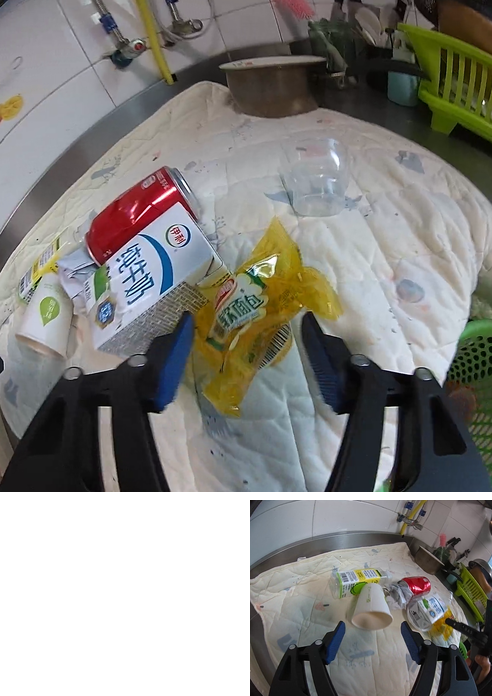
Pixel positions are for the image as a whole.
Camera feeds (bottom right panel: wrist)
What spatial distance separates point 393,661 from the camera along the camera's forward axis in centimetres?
16.7

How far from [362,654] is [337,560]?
0.246m

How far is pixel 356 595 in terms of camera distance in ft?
0.804

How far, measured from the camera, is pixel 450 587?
496 millimetres

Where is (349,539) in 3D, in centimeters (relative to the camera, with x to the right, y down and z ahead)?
(-6.2, -17.0, 25.0)

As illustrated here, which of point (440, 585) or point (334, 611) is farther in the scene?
point (440, 585)

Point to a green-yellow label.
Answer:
(356,580)

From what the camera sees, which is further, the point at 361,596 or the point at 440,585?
the point at 440,585

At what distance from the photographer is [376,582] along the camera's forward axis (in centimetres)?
23.8

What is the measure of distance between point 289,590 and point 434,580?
59.9 cm

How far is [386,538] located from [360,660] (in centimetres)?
43.1

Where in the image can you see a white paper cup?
(372,609)

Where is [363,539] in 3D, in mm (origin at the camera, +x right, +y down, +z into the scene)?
(-26, -193, 284)

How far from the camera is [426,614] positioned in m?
0.192

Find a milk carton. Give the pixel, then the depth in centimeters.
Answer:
(431, 609), 20.5 centimeters

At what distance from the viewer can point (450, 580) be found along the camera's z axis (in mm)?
518

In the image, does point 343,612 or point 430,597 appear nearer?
point 343,612

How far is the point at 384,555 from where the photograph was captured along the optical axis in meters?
0.409

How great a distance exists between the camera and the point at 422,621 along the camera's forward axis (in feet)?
0.669

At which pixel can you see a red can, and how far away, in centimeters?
[417,586], 24.4 centimeters

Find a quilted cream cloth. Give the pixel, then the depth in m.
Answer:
[304, 606], 0.184 m

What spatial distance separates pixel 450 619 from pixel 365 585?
0.234 m
